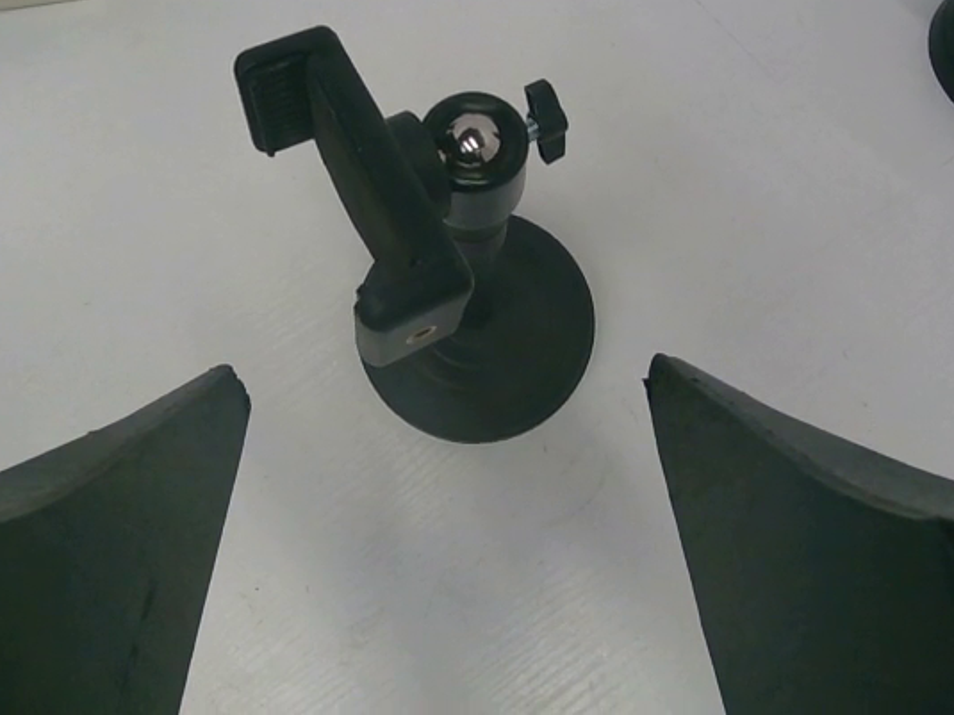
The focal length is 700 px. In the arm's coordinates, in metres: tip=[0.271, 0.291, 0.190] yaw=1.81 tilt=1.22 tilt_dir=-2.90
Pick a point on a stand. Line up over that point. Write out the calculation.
Stand: at (452, 268)
Where the gripper would land: (459, 462)
Error right in the picture ≈ 0.002 m
Error up in the picture ≈ 0.019 m
Picture right, in the arm's axes = (cos(yaw), sin(yaw)) = (cos(1.81), sin(1.81)) = (-0.237, 0.972)
Picture up, in the arm's axes = (-sin(yaw), cos(yaw)) = (-0.972, -0.237)
Move = error right × picture right + error up × picture up = 0.002 × (-0.237, 0.972) + 0.019 × (-0.972, -0.237) = (-0.019, -0.003) m
New position = tip + move = (0.271, 0.291) + (-0.019, -0.003) = (0.252, 0.288) m
Length of the move = √((-0.019)² + (-0.003)²) = 0.019 m
Lined up to begin with (within 0.02 m)? 0.019 < 0.02, so yes
